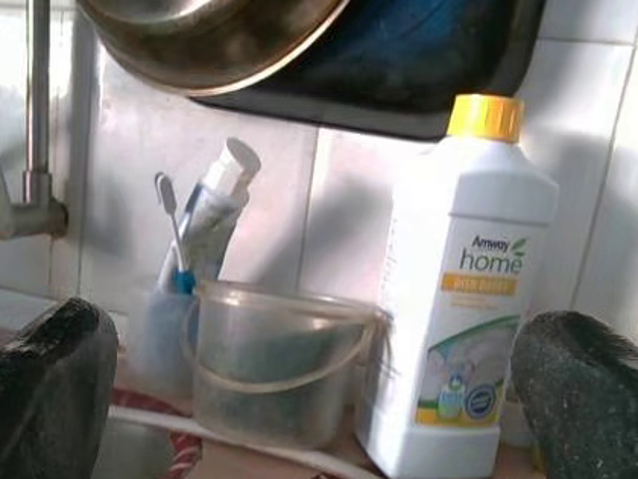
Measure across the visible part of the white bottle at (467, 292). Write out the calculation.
Real size ≈ 8.3 cm
Endpoints: (384, 273), (524, 306)
Size in pixels = √((524 − 384)² + (306 − 273)²) = 144 px
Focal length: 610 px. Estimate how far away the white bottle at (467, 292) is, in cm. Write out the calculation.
Distance from the camera = focal length × real size ÷ size in pixels = 610 × 8.3 ÷ 144 = 35.2 cm
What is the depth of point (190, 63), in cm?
40.3
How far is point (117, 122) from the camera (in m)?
0.483
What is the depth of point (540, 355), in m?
0.094
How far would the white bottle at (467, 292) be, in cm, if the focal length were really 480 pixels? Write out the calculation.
Distance from the camera = focal length × real size ÷ size in pixels = 480 × 8.3 ÷ 144 = 27.7 cm
